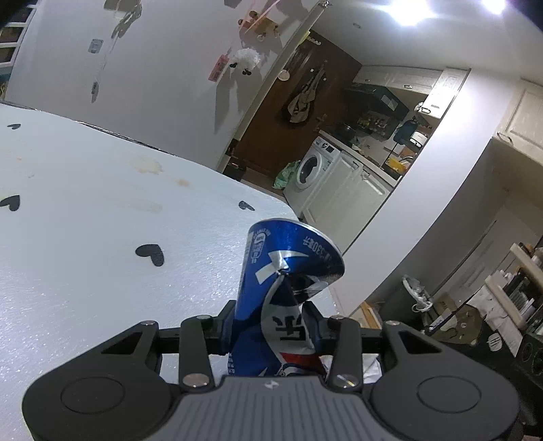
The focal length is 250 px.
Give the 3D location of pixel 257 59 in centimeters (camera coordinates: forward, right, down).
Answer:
(64.5, -4.2, -59.9)

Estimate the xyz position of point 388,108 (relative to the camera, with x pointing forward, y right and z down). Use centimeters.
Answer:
(211.7, 121.5, -143.5)

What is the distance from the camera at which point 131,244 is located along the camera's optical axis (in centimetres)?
19.7

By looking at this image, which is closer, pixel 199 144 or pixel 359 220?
pixel 199 144

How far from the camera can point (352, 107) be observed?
2717 millimetres

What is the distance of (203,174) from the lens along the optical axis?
38.1 centimetres

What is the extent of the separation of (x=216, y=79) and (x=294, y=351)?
0.888 meters

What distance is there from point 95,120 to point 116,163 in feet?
2.351

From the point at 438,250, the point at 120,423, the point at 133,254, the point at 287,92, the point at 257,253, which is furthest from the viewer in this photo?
the point at 287,92

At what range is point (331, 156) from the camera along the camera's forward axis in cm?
230.2

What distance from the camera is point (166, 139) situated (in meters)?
0.808

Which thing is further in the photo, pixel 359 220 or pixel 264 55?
pixel 359 220

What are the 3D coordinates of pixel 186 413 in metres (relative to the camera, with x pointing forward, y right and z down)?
(0.048, -0.020, 0.039)

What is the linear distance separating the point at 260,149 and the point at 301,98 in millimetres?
806

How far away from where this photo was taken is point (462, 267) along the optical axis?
1206mm

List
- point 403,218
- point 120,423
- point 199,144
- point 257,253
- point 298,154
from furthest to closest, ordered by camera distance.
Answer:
point 298,154, point 403,218, point 199,144, point 257,253, point 120,423

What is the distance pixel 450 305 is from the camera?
4.271 ft

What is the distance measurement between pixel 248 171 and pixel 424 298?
7.819ft

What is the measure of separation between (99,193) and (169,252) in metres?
0.108

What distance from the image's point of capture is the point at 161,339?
87 millimetres

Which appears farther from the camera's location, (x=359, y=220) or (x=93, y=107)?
(x=359, y=220)

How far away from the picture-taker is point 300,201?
2587 mm

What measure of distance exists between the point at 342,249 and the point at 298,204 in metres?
0.956
